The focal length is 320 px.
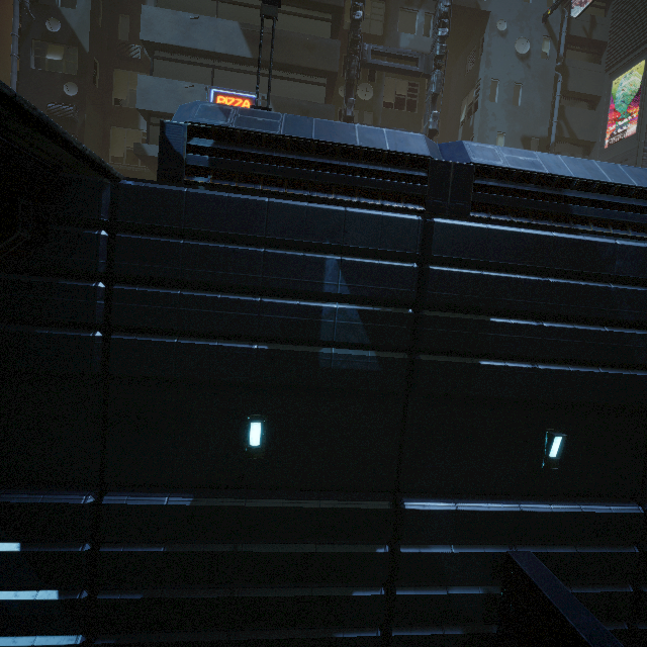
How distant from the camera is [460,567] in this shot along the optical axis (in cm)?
704

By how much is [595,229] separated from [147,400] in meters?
10.4

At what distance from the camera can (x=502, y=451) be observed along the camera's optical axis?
723cm

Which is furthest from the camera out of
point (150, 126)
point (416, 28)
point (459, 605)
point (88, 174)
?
point (416, 28)

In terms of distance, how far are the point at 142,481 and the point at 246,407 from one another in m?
2.49

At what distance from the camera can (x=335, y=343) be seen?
6.51m

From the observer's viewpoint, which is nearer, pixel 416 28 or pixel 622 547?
pixel 622 547

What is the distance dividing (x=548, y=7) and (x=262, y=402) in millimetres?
28483

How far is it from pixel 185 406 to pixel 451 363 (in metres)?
5.48

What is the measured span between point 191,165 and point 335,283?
3694 mm

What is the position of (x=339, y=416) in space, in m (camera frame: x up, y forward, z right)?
(-1.94, 6.78, 0.33)

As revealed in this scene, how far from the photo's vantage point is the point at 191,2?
1495 centimetres

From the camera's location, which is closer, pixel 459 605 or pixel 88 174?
pixel 88 174

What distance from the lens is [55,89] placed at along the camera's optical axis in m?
15.6

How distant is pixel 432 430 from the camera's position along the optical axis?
7020mm

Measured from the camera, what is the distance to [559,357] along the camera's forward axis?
7.01m

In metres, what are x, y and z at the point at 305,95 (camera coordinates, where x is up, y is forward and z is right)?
(11.09, 15.73, -0.86)

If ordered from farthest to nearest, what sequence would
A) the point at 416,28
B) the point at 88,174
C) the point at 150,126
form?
the point at 416,28
the point at 150,126
the point at 88,174

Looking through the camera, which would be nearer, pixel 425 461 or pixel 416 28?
pixel 425 461

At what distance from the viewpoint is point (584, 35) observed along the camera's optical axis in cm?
2139

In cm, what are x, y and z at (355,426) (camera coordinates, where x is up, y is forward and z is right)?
(-217, 683, 67)

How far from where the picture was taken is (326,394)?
265 inches

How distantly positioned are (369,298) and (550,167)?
5378 mm
